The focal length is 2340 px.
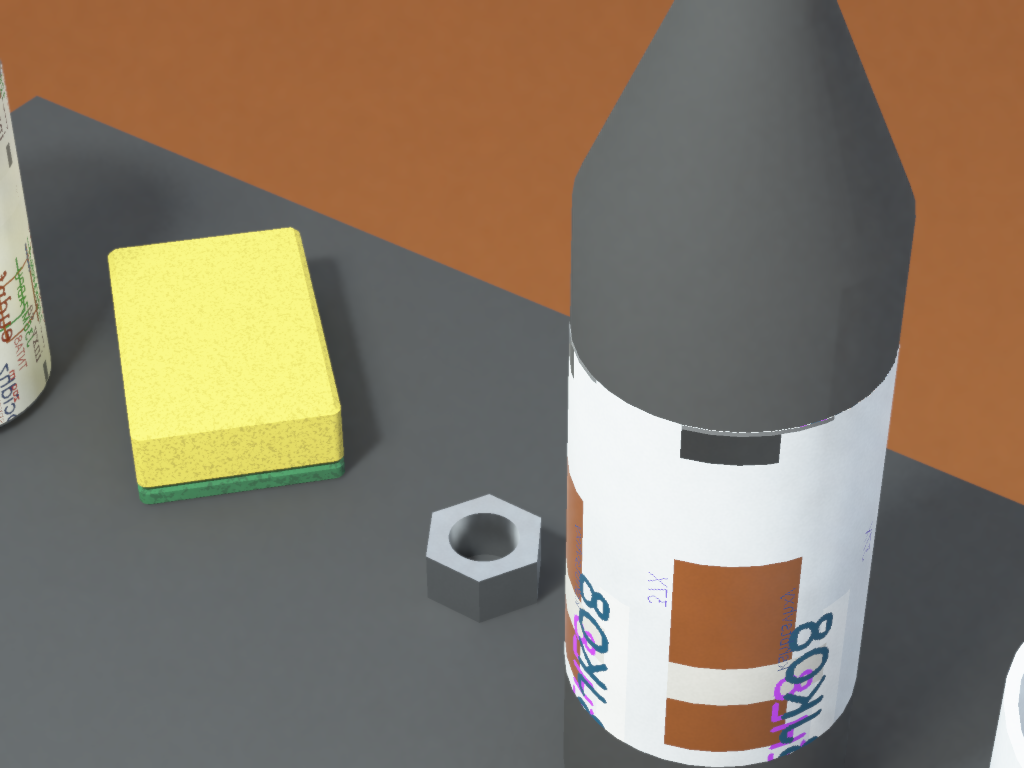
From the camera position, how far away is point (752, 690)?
0.566 m

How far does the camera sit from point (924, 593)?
0.686m

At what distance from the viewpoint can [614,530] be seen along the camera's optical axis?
0.548m

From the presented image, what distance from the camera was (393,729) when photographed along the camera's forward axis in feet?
2.120

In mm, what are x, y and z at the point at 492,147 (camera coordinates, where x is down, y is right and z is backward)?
(-244, -20, -2419)

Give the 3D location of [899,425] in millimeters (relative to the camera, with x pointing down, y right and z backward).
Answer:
(37, 344, -2077)

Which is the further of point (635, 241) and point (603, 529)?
point (603, 529)

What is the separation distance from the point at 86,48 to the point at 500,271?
0.613m

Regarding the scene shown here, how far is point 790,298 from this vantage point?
1.608 feet

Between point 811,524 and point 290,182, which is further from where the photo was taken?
point 290,182

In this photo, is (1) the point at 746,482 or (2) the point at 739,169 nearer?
(2) the point at 739,169

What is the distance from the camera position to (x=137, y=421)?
2.306 feet

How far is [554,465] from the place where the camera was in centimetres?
73.0

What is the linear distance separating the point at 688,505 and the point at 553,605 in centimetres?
16.1

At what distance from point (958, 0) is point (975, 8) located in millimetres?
24

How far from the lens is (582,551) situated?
567 mm

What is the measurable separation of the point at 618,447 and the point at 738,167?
0.262 ft
